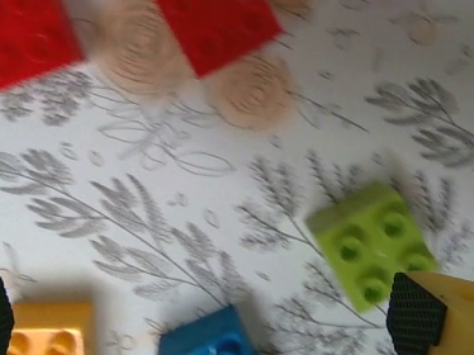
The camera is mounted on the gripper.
[request] Dragging the lime-green brick at pixel 370,244 to the right in the image: toward the centre or away from the centre?
[reply] Away from the centre
[request] Say the lime-green brick at pixel 370,244 is blown leftward. Does it drift toward the edge or the middle of the image?
[reply] The middle
